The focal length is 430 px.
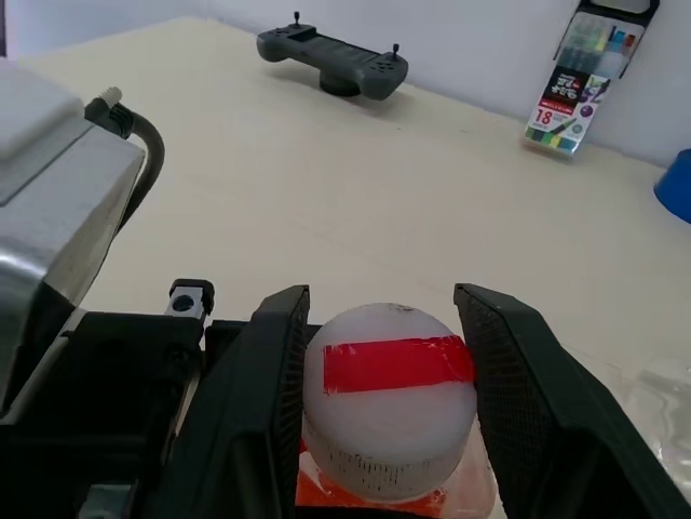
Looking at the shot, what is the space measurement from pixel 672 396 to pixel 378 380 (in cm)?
30.8

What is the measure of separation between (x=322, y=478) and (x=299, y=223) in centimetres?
29.9

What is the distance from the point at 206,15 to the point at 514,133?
0.596 metres

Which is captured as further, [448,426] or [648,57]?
[648,57]

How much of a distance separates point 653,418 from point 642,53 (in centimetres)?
45.6

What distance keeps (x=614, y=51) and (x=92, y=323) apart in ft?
1.963

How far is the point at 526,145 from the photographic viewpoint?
0.555 metres

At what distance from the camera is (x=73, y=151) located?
7.7cm

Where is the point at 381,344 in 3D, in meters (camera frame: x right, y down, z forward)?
(0.008, 0.017, 0.086)

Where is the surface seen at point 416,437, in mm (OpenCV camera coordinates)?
(14, 32, 77)

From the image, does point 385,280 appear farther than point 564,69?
No

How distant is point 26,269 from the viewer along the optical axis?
0.060m

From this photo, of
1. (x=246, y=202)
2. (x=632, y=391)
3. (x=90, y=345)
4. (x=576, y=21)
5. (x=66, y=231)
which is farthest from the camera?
(x=576, y=21)

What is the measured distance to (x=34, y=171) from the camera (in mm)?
70

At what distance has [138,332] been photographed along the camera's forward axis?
111mm

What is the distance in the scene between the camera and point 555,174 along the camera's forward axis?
50.8 cm

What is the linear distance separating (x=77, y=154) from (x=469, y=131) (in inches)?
21.82

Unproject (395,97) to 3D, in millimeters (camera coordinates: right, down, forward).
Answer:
(78, -233, 612)

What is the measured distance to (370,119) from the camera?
55.1 cm

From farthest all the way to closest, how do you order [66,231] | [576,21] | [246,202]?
1. [576,21]
2. [246,202]
3. [66,231]

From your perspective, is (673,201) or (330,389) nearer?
(330,389)

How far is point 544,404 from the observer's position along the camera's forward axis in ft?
0.197

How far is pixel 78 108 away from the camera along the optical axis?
0.083 meters
